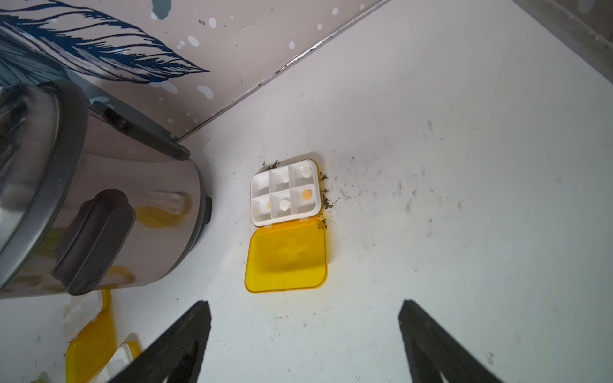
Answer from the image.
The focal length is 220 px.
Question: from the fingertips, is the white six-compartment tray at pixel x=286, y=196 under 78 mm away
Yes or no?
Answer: No

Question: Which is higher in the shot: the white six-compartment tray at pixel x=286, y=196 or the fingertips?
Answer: The white six-compartment tray at pixel x=286, y=196

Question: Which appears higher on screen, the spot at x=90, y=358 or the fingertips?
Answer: The fingertips

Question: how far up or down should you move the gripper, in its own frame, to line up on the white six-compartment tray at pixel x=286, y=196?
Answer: Down by 35 mm

